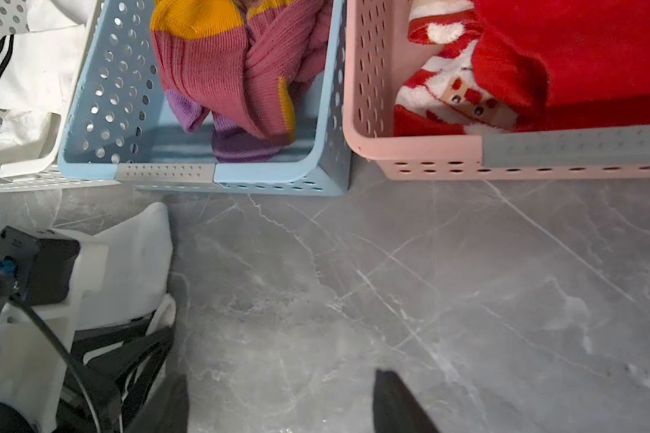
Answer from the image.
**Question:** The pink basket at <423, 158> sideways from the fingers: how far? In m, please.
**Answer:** 0.072 right

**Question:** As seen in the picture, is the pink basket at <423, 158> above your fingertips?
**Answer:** yes

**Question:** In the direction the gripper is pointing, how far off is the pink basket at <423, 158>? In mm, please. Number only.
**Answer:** 111

